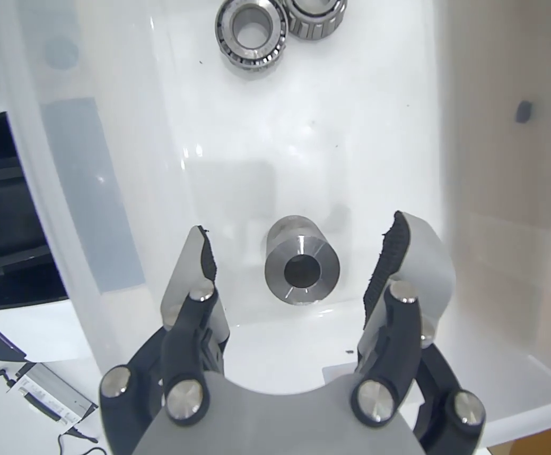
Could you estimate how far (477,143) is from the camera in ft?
0.427

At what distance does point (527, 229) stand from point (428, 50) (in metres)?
0.117

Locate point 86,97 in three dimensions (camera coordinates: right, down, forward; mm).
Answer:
(-113, -77, 150)

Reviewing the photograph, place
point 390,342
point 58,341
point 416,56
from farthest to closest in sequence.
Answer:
point 58,341
point 416,56
point 390,342

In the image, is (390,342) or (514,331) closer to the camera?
(390,342)

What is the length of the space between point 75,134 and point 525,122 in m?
0.242

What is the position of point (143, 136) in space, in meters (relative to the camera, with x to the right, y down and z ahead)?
(-0.080, -0.055, 0.155)

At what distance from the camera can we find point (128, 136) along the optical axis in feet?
0.509

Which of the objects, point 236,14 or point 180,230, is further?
point 180,230

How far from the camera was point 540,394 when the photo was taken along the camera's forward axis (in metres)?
0.099

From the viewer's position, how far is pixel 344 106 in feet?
0.493

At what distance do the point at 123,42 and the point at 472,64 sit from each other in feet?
0.642

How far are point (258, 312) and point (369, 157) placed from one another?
0.426 ft

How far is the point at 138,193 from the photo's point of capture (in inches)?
6.43

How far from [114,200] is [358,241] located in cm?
16.1

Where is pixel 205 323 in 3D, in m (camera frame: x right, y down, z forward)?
(-0.022, 0.030, 0.081)

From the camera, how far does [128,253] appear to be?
172 mm

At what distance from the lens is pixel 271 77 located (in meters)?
0.147

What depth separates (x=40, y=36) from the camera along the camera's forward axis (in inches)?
5.57

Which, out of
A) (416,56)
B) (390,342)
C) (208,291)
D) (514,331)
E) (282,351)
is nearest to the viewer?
(390,342)

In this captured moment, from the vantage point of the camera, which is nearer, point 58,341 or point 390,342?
point 390,342

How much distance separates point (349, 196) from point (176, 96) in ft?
0.398

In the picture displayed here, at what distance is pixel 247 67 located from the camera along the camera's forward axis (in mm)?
134
